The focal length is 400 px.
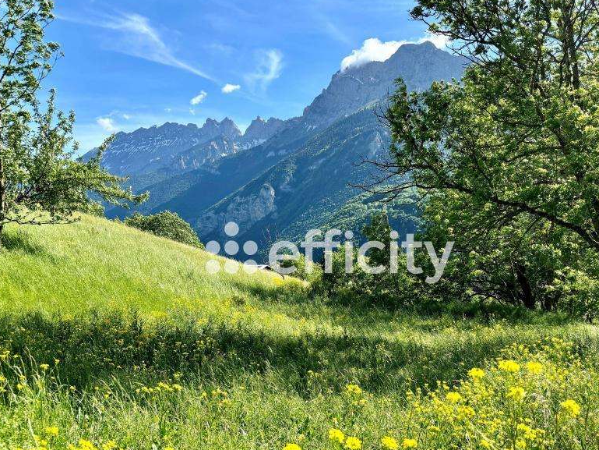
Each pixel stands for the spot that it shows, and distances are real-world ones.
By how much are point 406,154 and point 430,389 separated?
6.91 metres

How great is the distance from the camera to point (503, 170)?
36.1 ft

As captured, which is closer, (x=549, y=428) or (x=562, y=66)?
(x=549, y=428)

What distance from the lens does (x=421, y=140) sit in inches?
456

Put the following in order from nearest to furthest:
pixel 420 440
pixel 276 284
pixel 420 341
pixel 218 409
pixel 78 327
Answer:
pixel 420 440, pixel 218 409, pixel 78 327, pixel 420 341, pixel 276 284

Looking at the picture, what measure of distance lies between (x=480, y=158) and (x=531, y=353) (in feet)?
17.7

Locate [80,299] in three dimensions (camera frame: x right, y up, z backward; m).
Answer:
(-6.24, -2.19, -11.99)

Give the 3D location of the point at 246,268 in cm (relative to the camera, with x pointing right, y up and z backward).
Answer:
(-342, -295, -2685)

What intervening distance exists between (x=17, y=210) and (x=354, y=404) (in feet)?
42.5

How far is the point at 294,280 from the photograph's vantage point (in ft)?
88.4

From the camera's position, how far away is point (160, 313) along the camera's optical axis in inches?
468

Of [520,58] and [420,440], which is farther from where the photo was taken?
[520,58]

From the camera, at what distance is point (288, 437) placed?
4665mm

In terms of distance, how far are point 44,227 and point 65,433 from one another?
57.3 feet

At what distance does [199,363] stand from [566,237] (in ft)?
44.0

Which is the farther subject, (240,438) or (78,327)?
(78,327)

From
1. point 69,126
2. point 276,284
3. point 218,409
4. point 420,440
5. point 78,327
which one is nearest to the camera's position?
point 420,440

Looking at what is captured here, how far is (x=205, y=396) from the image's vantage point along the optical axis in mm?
5918

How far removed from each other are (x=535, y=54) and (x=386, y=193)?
608 centimetres

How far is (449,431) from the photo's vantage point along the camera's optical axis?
178 inches

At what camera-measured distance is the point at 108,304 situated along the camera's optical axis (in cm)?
1197

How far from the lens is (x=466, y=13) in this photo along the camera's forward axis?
37.2 ft

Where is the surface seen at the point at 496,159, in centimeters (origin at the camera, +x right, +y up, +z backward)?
(547, 179, -1092)
